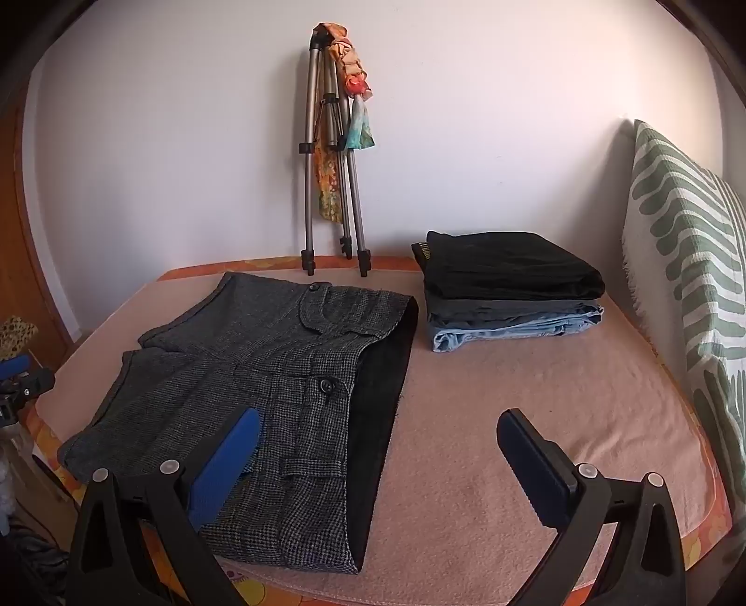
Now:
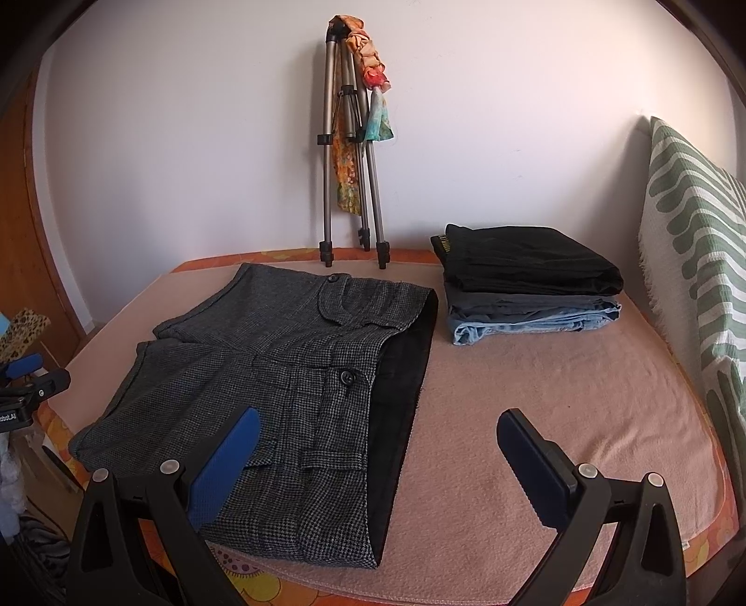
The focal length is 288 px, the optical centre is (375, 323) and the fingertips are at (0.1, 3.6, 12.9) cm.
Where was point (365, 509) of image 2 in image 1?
[344, 515]
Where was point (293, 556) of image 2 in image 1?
[275, 562]
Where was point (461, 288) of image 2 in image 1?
[441, 296]
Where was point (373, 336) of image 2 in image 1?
[352, 344]
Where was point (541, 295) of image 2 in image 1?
[521, 301]
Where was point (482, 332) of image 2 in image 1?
[462, 338]
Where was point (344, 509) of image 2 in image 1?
[324, 515]
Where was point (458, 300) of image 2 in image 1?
[437, 307]
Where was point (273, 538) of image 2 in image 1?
[255, 544]
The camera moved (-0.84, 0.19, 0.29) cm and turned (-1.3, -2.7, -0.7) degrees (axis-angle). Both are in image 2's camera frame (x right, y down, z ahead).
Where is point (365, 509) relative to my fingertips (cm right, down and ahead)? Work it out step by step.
In image 1: (344, 515)
Lens distortion: too large to triangulate
Depth ≈ 17.7 cm
Right of the camera ≈ -0.8 cm
Down from the camera ≈ 13.4 cm
Offset = (right, down, depth) - fingertips = (-0.8, 13.4, 17.7) - (0.1, 3.6, 12.9) = (-0.9, 9.8, 4.8) cm
Between the fingers? no
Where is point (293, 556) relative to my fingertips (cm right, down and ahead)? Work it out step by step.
In image 1: (275, 562)
Lens distortion: too large to triangulate
Depth ≈ 14.8 cm
Right of the camera ≈ -5.9 cm
Down from the camera ≈ 16.5 cm
Offset = (right, down, depth) - fingertips = (-5.9, 16.5, 14.8) - (0.1, 3.6, 12.9) = (-6.0, 12.9, 1.9) cm
Between the fingers? no
